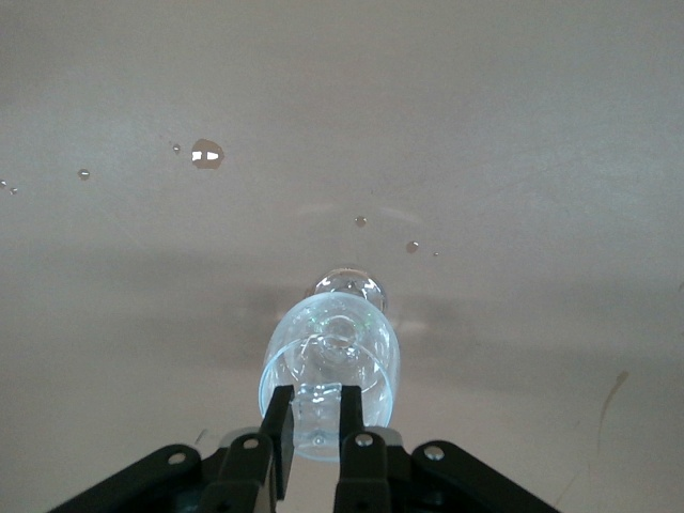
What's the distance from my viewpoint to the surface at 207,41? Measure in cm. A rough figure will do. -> roughly 37 cm
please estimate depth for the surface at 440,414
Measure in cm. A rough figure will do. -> roughly 39 cm
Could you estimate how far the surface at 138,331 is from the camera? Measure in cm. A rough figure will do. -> roughly 40 cm
